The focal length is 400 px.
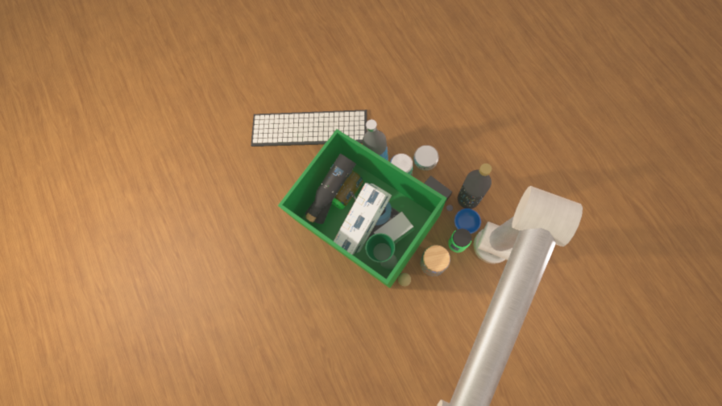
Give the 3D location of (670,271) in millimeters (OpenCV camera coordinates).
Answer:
(961, 212, 1246)

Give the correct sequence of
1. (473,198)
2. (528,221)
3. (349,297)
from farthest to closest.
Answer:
(349,297), (473,198), (528,221)

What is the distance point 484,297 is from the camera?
1282 mm

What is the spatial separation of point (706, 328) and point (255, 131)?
5.230 ft

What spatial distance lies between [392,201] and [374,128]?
330 mm

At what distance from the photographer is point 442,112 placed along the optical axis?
4.794 feet

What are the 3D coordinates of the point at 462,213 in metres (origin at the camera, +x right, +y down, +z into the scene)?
(0.340, 0.037, 1.348)

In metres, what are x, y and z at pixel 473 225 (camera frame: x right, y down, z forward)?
(0.376, 0.074, 1.340)

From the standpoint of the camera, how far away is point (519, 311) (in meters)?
0.757

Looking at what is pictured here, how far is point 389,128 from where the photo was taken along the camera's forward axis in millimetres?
1466

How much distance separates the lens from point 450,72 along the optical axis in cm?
150.0

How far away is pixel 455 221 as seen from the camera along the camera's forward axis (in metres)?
1.332

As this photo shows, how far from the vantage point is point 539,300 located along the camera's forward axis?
126.2cm

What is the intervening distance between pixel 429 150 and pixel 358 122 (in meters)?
0.284

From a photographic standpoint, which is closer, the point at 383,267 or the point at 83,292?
the point at 383,267

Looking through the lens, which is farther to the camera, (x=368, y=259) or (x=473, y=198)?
(x=368, y=259)

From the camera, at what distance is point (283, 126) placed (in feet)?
4.911

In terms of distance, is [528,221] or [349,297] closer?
[528,221]

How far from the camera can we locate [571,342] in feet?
4.010

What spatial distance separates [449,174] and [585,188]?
44.9 centimetres

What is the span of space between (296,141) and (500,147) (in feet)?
2.395

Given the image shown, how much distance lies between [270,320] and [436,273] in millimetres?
572

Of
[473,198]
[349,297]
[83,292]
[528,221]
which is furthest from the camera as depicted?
[83,292]
